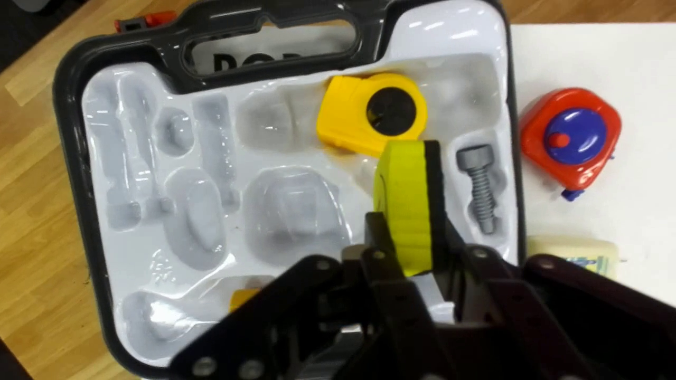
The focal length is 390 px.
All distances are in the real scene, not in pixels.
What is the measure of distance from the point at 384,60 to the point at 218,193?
129 millimetres

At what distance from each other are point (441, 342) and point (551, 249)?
21.1cm

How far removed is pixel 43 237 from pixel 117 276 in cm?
24.4

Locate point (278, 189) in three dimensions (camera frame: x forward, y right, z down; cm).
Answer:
(25.4, -3.9, -0.1)

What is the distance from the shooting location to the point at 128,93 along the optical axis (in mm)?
240

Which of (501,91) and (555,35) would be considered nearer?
(501,91)

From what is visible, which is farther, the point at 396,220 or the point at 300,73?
the point at 300,73

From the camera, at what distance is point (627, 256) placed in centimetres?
28.6

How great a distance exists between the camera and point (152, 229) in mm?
245

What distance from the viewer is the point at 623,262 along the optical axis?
28.7cm

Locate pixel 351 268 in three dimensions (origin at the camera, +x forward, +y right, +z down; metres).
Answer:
(0.128, 0.004, 0.025)

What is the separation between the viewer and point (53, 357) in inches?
17.37

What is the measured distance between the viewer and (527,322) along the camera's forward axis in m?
0.09

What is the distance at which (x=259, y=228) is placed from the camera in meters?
0.25

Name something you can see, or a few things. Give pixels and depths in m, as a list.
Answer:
- red tape measure (591, 122): 0.239 m
- bolt (481, 184): 0.227 m
- yellow tape measure (348, 113): 0.229 m

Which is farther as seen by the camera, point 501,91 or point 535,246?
point 535,246

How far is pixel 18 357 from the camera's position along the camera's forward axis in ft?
1.46

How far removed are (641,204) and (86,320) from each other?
1.763 ft
